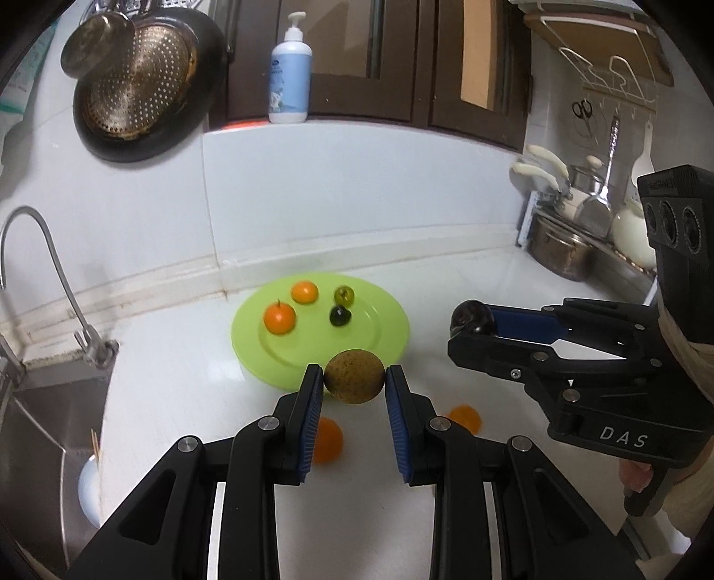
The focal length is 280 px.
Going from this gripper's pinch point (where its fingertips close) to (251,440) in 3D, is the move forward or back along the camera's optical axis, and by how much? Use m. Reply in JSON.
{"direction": "back", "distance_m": 0.062}

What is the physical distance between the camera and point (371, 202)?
435 mm

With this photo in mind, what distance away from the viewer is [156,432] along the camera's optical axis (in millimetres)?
202

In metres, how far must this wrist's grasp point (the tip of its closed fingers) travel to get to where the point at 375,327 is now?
0.21

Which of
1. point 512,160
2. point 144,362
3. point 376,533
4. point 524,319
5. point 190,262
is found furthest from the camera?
point 512,160

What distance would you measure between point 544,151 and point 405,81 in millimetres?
334

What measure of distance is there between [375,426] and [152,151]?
414 millimetres

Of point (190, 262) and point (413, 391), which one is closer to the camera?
point (413, 391)

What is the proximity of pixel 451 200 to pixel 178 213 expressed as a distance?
48.6cm

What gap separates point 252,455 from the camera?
0.06 m

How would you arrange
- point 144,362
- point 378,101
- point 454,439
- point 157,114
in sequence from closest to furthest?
point 454,439, point 157,114, point 144,362, point 378,101

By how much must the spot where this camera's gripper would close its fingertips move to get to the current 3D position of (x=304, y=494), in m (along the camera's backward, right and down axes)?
(-0.052, -0.040, 0.121)

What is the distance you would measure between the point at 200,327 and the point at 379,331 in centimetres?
24.2

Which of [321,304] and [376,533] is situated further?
[321,304]

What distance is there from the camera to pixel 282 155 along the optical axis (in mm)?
334

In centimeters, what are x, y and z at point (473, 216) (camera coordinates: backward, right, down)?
(-54.7, 26.5, -19.1)

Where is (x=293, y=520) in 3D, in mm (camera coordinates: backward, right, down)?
(-162, -47, 171)

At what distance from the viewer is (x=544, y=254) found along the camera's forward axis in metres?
0.55

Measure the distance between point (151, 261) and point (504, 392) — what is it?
1.679ft

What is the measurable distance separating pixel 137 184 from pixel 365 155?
1.121ft

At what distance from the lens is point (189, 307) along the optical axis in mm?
367

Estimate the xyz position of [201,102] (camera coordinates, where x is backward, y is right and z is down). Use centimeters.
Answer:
(-22.7, -18.4, -24.3)

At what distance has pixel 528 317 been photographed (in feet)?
0.42

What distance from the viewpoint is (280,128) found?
0.31m

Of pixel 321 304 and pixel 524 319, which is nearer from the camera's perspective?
pixel 524 319

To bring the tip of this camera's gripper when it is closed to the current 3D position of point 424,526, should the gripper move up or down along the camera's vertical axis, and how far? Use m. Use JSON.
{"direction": "down", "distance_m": 0.144}

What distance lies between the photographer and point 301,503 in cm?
17.5
